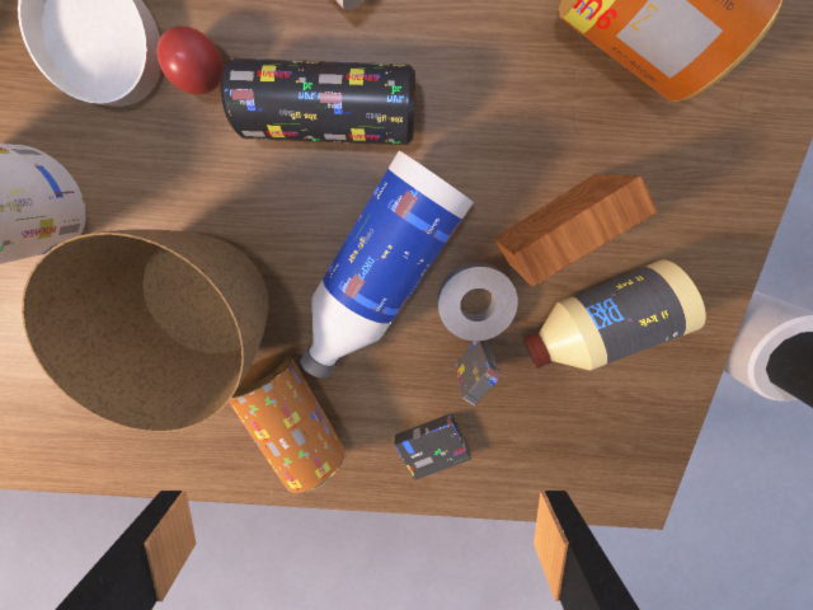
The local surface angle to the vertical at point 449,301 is 90°.
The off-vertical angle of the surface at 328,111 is 72°.
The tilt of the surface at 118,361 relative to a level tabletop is 80°.
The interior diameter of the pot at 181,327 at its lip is 15.1 centimeters.
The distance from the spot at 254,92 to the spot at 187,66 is 5.4 centimeters.
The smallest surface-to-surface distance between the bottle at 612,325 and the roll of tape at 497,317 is 1.6 centimeters.
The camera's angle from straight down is 20°.
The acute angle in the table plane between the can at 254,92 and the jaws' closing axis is 2°.
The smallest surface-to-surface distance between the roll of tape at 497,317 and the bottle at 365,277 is 2.6 centimeters.
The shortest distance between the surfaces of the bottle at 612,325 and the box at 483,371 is 3.1 centimeters.
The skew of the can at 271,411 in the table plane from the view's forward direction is 26°.
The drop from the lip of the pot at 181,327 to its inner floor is 9.8 centimeters.
